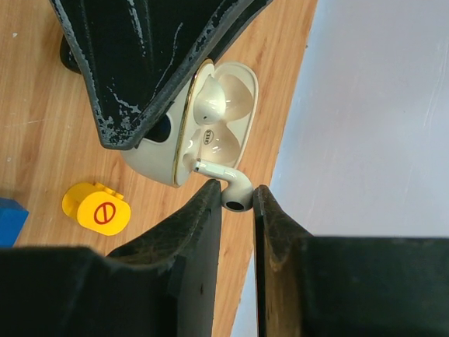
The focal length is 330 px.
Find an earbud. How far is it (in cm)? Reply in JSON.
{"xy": [238, 192], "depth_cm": 14.1}
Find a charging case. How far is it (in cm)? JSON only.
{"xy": [181, 142], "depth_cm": 12.0}
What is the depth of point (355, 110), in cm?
60.5
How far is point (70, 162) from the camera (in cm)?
32.9
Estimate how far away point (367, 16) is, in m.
0.609
